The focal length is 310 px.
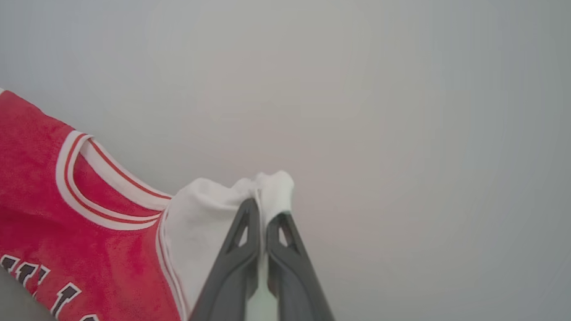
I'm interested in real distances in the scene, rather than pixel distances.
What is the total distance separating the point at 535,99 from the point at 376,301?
26.1 centimetres

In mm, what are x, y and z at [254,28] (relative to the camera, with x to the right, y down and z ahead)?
(-35, -150, 343)

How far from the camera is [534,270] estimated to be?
0.31 metres

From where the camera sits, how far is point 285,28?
0.33 meters

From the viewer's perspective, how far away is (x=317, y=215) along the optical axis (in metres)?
0.36

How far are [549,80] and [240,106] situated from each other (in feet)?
0.94

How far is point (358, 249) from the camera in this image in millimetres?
362

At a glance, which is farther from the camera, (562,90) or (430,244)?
(430,244)

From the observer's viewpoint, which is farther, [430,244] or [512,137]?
[430,244]

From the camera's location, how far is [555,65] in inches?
10.26

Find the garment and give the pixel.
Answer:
(51, 191)

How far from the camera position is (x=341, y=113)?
0.34m

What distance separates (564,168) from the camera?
28.3 centimetres

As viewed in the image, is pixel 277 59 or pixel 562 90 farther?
pixel 277 59

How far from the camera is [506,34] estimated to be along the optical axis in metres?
0.27

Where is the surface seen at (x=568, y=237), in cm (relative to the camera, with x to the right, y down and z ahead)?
(25.7, 7.0, 29.5)

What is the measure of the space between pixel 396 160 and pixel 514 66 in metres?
0.13

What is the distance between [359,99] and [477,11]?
12.2 cm
